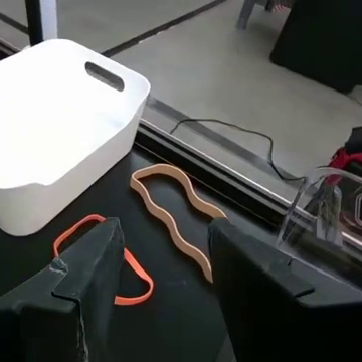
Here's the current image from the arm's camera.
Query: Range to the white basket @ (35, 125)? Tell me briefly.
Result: Somewhere near 37 centimetres.
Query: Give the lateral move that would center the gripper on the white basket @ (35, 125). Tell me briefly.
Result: Something like 13 centimetres to the left.
